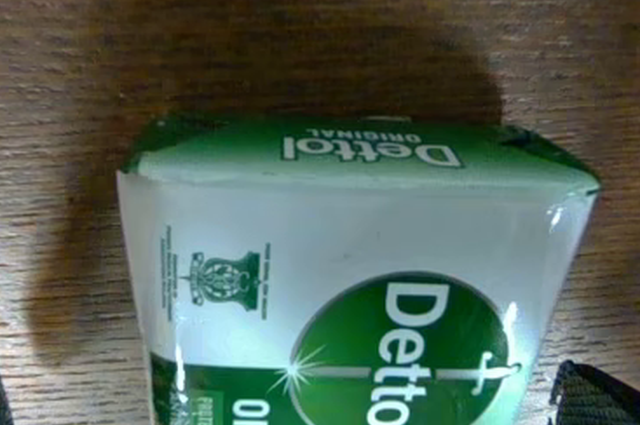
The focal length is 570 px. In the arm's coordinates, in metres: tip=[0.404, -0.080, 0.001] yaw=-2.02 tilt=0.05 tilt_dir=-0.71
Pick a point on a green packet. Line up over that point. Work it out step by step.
Green packet: at (351, 248)
Where the gripper would land: (284, 398)
Error right in the image ≈ 0.007 m
Error up in the image ≈ 0.038 m
Image right, in the arm's axes = (cos(yaw), sin(yaw)) = (cos(-2.02), sin(-2.02)) = (-0.434, -0.901)
Image up, in the arm's axes = (-sin(yaw), cos(yaw)) = (0.901, -0.434)
Move = error right * image right + error up * image up = 0.007 * (-0.434, -0.901) + 0.038 * (0.901, -0.434) = (0.031, -0.023) m
Target = tip + move = (0.404, -0.080) + (0.031, -0.023) = (0.435, -0.103) m
Distance to move = sqrt(0.031^2 + (-0.023)^2) = 0.039 m
Lined up to begin with (within 0.02 m)? 0.039 >= 0.02, so no
